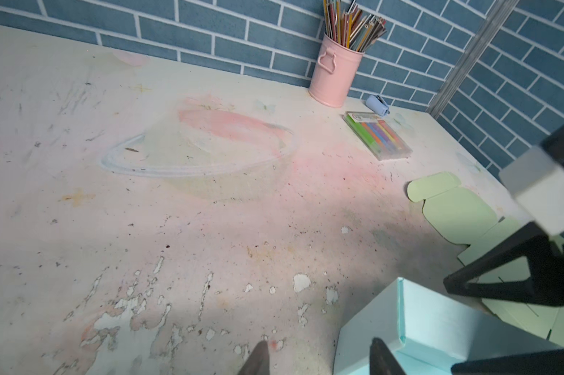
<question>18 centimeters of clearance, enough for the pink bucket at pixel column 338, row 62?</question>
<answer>Yes</answer>
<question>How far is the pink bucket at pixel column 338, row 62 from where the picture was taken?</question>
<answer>516 millimeters</answer>
